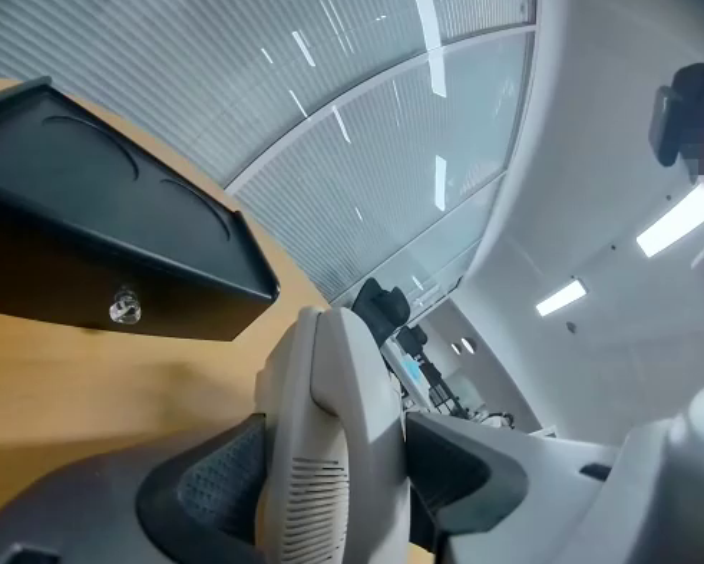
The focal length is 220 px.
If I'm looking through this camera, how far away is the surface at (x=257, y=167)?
About 60.9 cm
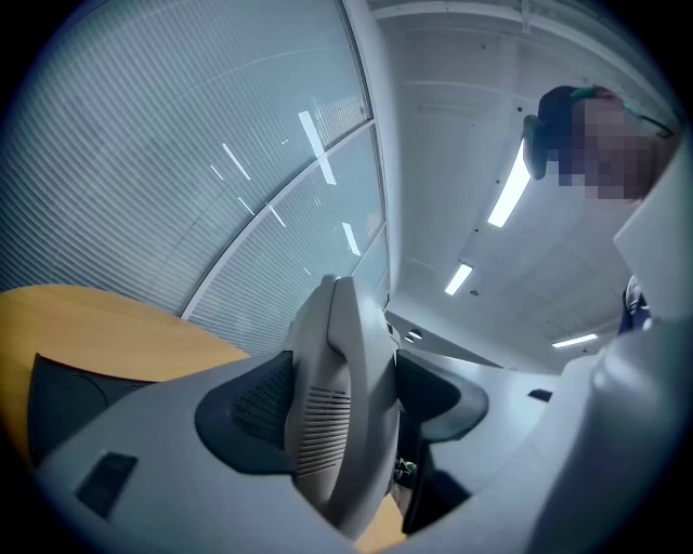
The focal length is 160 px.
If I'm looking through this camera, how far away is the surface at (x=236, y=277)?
About 67.4 cm
